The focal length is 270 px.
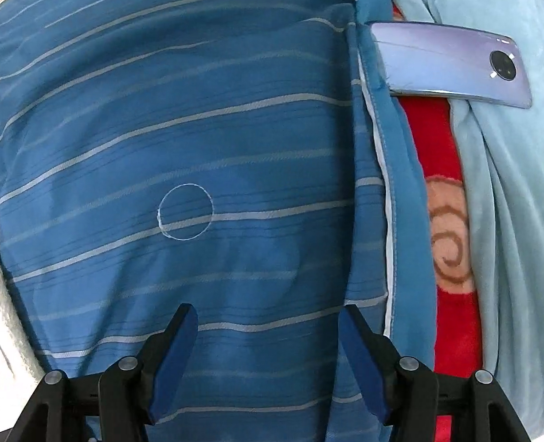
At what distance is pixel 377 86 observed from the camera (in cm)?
27.4

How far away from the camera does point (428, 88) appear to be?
293 mm

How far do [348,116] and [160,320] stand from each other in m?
0.28

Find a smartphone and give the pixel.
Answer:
(452, 64)

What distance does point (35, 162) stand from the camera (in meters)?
0.23

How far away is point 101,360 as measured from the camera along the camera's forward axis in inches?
9.40

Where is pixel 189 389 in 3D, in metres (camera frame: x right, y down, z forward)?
(-0.089, 0.179, 0.248)

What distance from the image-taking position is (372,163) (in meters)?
0.26

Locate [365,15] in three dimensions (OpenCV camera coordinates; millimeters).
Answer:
(121, -266, 266)

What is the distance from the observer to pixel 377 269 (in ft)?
0.82

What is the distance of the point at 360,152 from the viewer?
0.26 meters

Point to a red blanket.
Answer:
(452,292)

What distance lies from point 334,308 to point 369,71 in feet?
0.88

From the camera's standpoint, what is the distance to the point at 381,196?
0.844 ft
